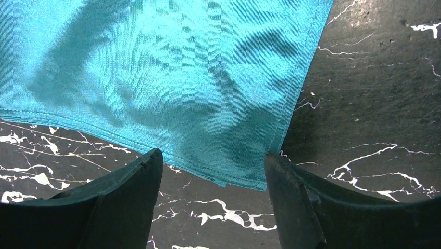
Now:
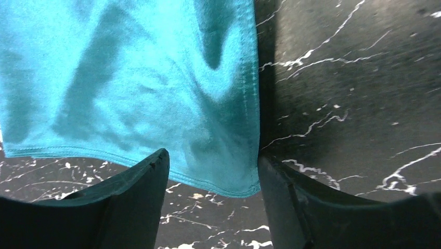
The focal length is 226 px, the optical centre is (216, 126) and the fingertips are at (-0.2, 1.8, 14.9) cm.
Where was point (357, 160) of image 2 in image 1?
[317, 148]
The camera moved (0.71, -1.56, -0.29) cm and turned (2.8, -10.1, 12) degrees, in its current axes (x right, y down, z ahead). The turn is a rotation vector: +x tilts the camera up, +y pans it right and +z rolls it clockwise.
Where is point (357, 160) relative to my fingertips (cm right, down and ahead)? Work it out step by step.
Match in image 1: (317, 148)
Lens distortion: small
With the camera's turn undone = (317, 148) rotated by (-2.8, 10.1, -12) degrees = (374, 134)
Shift in y = 134 - 160 = -26 px
Pixels from centre = 134 - 126 = 8 px
Depth = (focal length * move down - pixels from centre * move ahead) / shift = (226 * (-1.56) - 8 * (-0.29)) / (-26) = (-352.56 - (-2.32)) / (-26) = -350.24 / (-26) = 13.5 cm
Right of the camera = (x - centre x) * depth / focal length = (357 - 216) * 13.5 / 226 = 8.4 cm
Down from the camera = (y - centre y) * depth / focal length = (160 - 126) * 13.5 / 226 = 2.0 cm
From the fingertips = (right, down, depth) - fingertips = (8.4, 2.0, 13.5) - (-0.2, 1.8, 14.9) = (8.6, 0.2, -1.4) cm
Between the fingers? no
